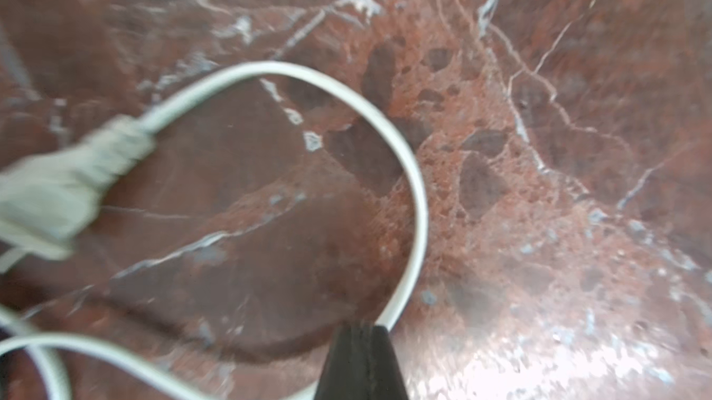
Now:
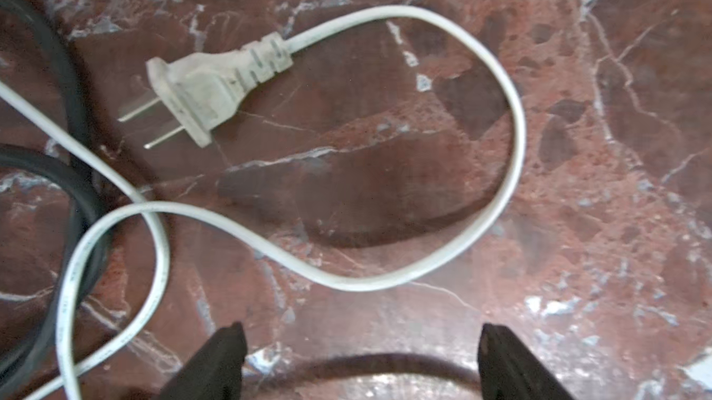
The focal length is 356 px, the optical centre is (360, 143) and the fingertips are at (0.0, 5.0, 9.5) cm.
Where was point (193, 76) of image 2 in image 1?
[21, 190]
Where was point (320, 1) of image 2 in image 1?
[183, 71]
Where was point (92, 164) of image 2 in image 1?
out of view
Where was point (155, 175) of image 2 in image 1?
[43, 294]
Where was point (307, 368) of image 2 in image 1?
out of view
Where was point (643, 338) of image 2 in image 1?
out of view
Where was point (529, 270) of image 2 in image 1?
[476, 341]
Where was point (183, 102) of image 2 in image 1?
[13, 222]
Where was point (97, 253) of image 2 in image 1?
out of view
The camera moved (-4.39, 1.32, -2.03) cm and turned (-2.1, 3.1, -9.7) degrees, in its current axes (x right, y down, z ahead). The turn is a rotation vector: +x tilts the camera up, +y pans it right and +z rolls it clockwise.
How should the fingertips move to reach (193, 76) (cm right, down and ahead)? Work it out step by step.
In image 1: (21, 190)
Lens distortion: small
Corrected for the turn = (21, 190) rotated by (2.1, -3.1, 9.7) degrees = (-19, 117)
Shift in x = -19 - 193 = -212 px
Pixels from centre = -19 - 360 = -379 px
Depth = (focal length × move right - pixels from centre × move ahead) / shift = (356 × (-4.39) - (-379) × (-2.03)) / (-212) = (-1562.84 - 769.37) / (-212) = -2332.21 / (-212) = 11.0 cm
Right of the camera = (x - centre x) × depth / focal length = (193 - 360) × 11.0 / 356 = -5.2 cm
Down from the camera = (y - centre y) × depth / focal length = (76 - 143) × 11.0 / 356 = -2.1 cm
Offset = (right, down, depth) - fingertips = (-5.2, -2.1, 11.0) - (0.0, 5.0, 9.5) = (-5.2, -7.1, 1.5) cm
Between the fingers? no
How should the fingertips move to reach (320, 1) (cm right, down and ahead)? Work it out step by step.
In image 1: (183, 71)
Lens distortion: small
Corrected for the turn = (183, 71) rotated by (2.1, -3.1, 9.7) degrees = (173, 23)
Shift in x = 173 - 320 = -147 px
Pixels from centre = 173 - 360 = -187 px
Depth = (focal length × move right - pixels from centre × move ahead) / shift = (356 × (-4.39) - (-187) × (-2.03)) / (-147) = (-1562.84 - 379.61) / (-147) = -1942.45 / (-147) = 13.2 cm
Right of the camera ≈ -1.5 cm
Down from the camera ≈ -4.9 cm
Offset = (right, down, depth) - fingertips = (-1.5, -4.9, 13.2) - (0.0, 5.0, 9.5) = (-1.5, -9.9, 3.7) cm
Between the fingers? no
